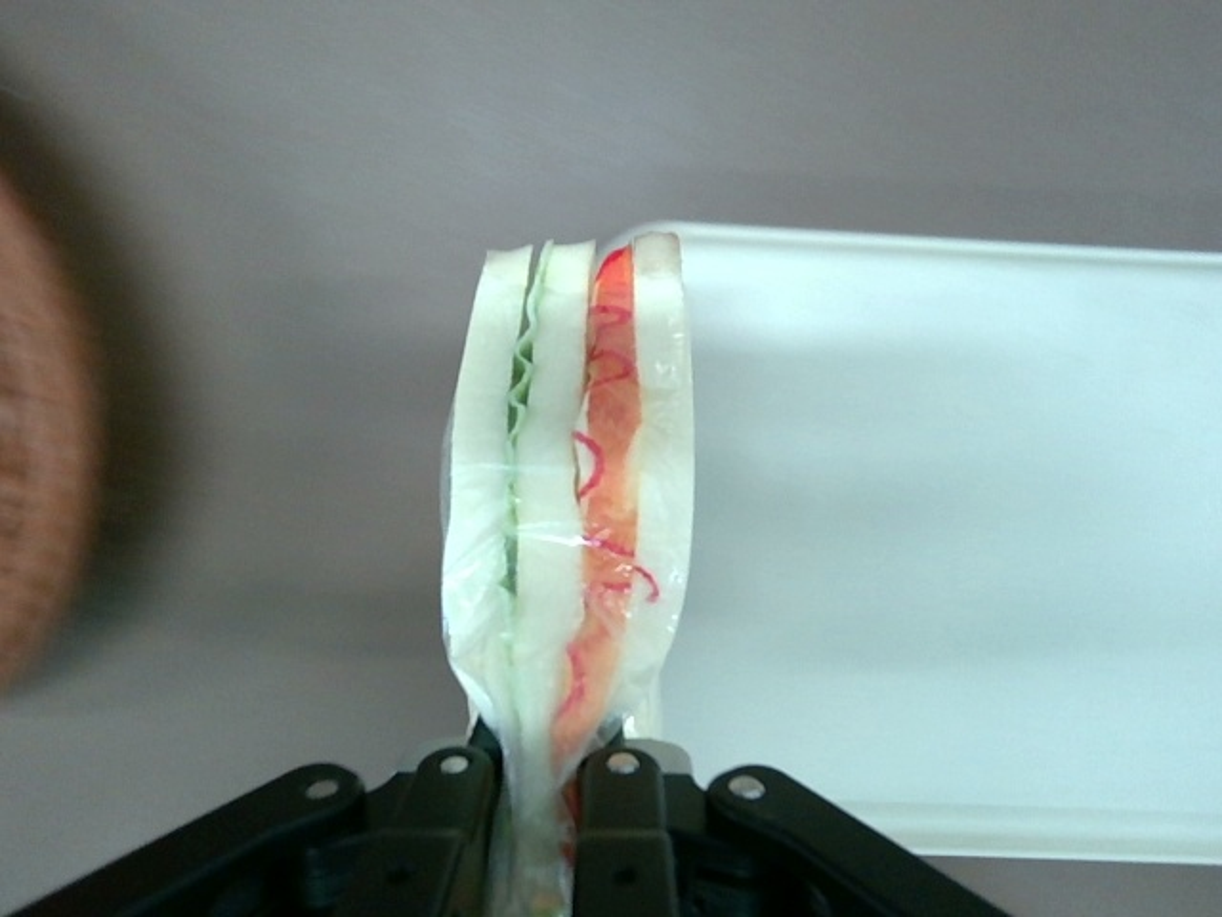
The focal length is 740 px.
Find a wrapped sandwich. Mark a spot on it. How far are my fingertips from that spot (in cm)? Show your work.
Where the fingertips would meet: pixel (561, 705), depth ≈ 16.3 cm
Wrapped sandwich: pixel (568, 554), depth ≈ 13.7 cm
Ahead = object depth - fingertip depth = 13.7 - 16.3 = -2.6 cm
Right of the fingertips ≈ 0.3 cm
Down from the fingertips ≈ -3.6 cm
Straight-line distance = sqrt(ahead^2 + right^2 + down^2) = sqrt((-2.6)^2 + 0.3^2 + (-3.6)^2) = 4.5 cm
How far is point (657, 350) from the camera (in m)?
0.157
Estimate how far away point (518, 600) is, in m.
0.134
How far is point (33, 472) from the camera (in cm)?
23.7
